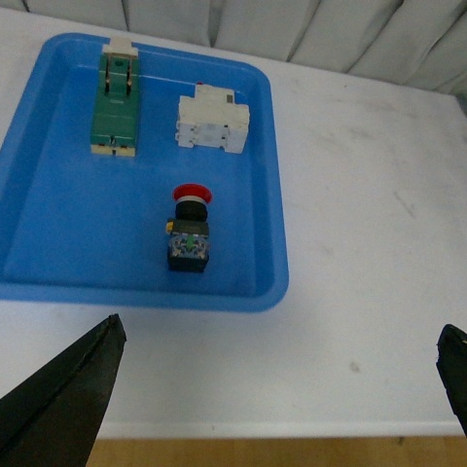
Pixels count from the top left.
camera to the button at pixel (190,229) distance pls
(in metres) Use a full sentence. The button at pixel (190,229) lies at roughly 0.343 metres from the camera.
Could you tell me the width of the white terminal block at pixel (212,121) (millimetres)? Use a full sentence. The width across the white terminal block at pixel (212,121) works out to 75 millimetres.
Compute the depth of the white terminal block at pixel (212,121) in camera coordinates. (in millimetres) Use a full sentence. Seen from the camera, the white terminal block at pixel (212,121) lies at a depth of 408 millimetres.
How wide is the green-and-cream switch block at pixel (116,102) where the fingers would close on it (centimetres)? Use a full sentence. The green-and-cream switch block at pixel (116,102) measures 4.3 centimetres across.
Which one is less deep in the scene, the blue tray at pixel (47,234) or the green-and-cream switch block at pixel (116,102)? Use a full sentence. Between the blue tray at pixel (47,234) and the green-and-cream switch block at pixel (116,102), the one closer to the camera is the blue tray.
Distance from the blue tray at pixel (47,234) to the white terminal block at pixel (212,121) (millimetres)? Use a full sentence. The actual distance between the white terminal block at pixel (212,121) and the blue tray at pixel (47,234) is close to 198 millimetres.
